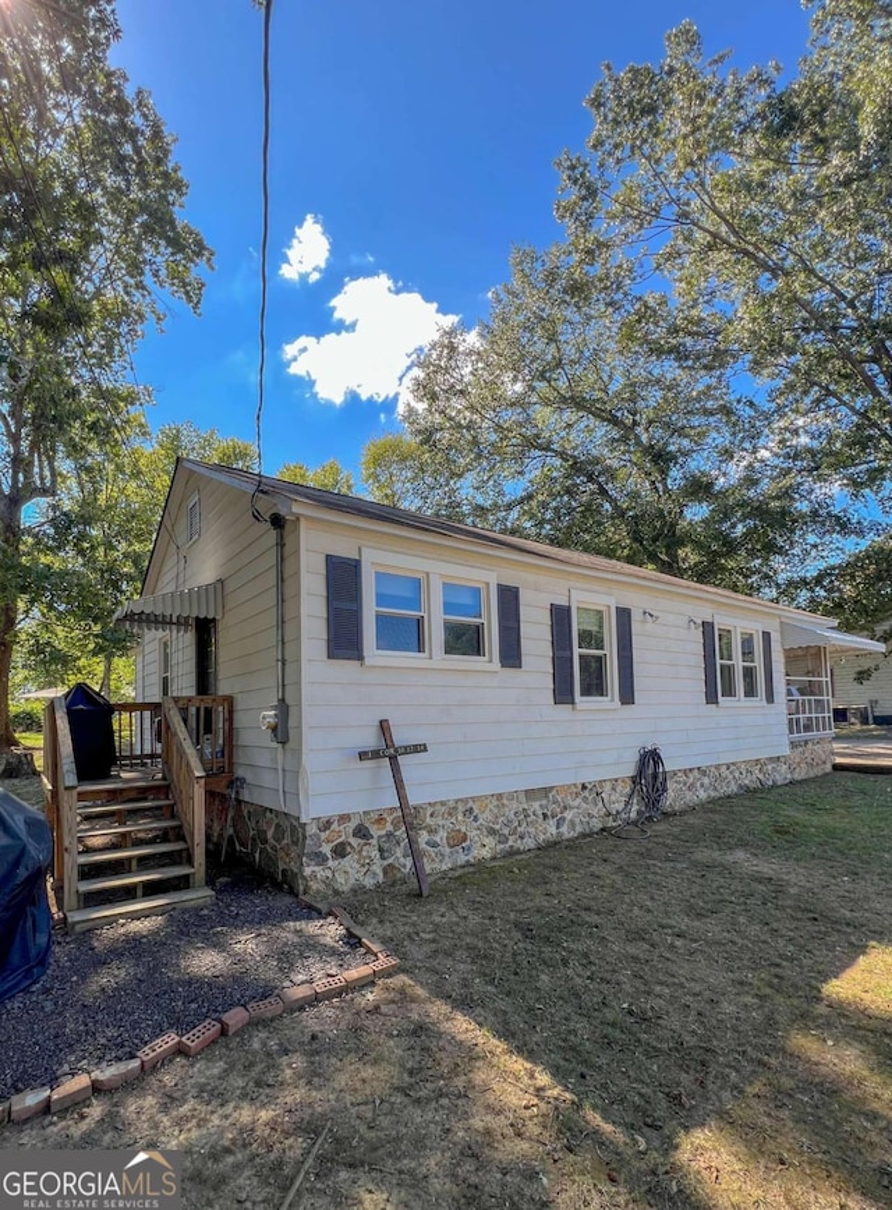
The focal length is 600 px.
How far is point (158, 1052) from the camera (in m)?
2.87
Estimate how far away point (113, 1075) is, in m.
2.69
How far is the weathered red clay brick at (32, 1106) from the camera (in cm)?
247.9
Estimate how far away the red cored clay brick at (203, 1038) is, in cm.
296.3
